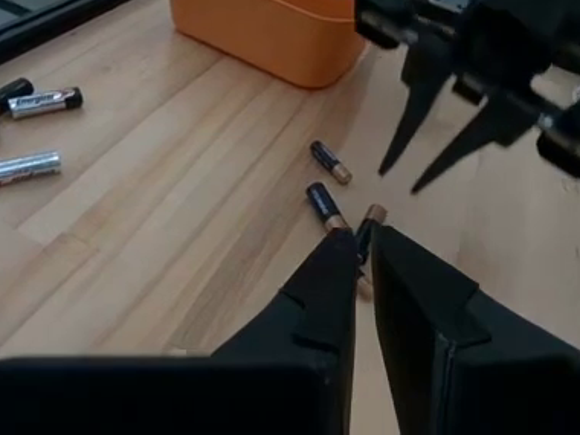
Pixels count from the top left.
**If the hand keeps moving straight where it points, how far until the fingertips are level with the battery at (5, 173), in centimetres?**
18.8cm

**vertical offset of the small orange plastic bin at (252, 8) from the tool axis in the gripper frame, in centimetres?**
Up 3.6cm

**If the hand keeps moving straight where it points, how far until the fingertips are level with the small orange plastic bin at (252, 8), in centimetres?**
35.1cm

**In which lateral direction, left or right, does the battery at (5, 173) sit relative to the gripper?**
Left

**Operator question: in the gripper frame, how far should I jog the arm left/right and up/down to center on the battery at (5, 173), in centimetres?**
Left 20.1cm, down 5.4cm

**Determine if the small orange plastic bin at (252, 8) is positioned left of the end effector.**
Yes

